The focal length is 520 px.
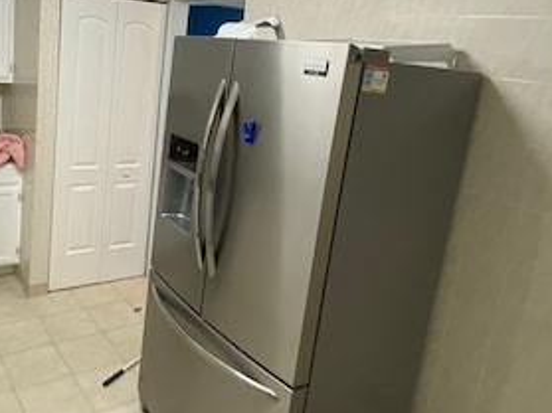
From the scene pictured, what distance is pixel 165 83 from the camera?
3.32 m

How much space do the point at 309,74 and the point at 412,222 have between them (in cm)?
65

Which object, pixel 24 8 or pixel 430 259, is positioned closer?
pixel 430 259

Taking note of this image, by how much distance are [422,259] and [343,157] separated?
62 centimetres

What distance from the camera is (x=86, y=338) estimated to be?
2.92m

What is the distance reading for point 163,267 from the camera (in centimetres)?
225

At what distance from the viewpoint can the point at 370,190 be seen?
1.71m

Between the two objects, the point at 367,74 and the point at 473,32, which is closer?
the point at 367,74

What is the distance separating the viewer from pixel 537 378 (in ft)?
6.49

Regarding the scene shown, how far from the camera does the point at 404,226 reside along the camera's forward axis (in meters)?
1.89

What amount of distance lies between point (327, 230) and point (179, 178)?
0.73 meters

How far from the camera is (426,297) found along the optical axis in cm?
212

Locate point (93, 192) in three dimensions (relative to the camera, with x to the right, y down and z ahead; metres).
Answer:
(-1.20, -0.09, 3.26)

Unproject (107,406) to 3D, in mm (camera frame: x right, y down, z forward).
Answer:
(-813, 934, 2472)

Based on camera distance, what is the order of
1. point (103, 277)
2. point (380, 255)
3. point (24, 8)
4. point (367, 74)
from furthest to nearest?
point (103, 277) > point (24, 8) > point (380, 255) > point (367, 74)

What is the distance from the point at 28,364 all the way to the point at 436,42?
2.41 metres

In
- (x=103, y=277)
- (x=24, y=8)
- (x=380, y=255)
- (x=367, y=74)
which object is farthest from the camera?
(x=103, y=277)

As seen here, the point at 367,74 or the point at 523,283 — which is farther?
the point at 523,283

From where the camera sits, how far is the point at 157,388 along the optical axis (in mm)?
2328

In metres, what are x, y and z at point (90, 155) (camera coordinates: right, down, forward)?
(-1.20, -0.33, 3.15)

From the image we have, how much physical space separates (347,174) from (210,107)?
57 cm

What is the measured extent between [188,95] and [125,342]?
164 cm

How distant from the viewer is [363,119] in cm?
159
